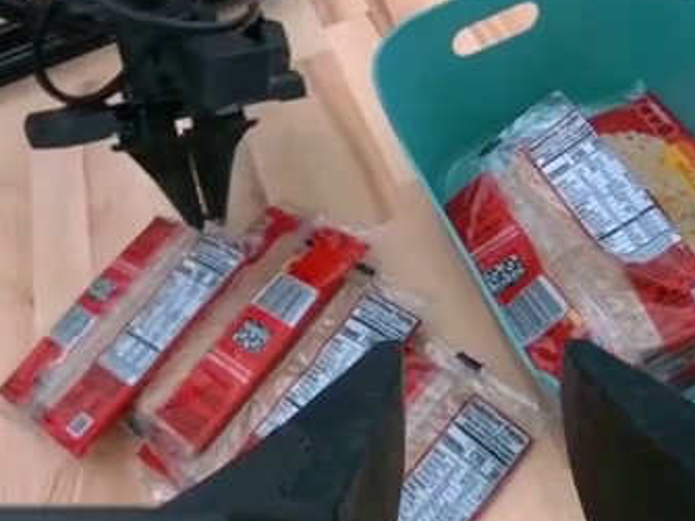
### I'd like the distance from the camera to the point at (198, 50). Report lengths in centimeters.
around 39.5 cm

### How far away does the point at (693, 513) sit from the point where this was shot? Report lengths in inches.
around 2.4 in

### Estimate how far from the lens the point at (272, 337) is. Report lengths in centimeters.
around 40.7 cm

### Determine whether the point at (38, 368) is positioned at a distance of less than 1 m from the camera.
yes

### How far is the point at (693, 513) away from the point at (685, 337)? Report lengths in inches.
around 11.7 in

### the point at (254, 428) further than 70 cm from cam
no

